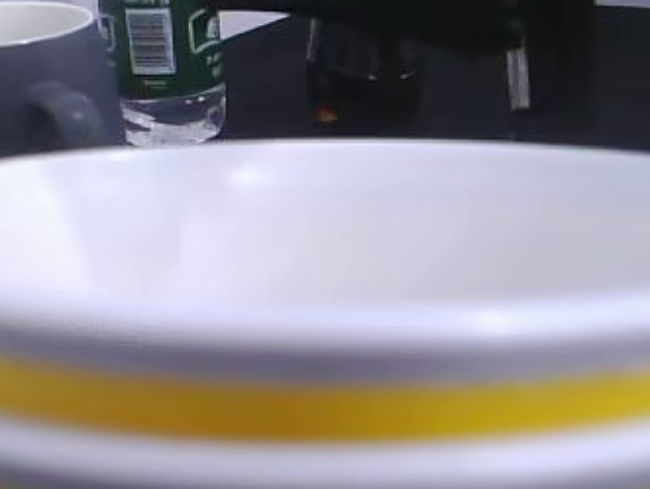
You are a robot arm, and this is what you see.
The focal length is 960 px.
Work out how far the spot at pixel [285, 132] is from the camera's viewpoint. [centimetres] 46.1
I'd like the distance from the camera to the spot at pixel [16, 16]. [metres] 0.349
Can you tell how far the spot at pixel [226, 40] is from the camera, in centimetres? 61.0
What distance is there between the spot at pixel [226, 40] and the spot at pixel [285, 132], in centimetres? 17.1
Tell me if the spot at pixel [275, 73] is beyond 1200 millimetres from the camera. No
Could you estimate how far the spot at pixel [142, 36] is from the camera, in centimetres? 42.3
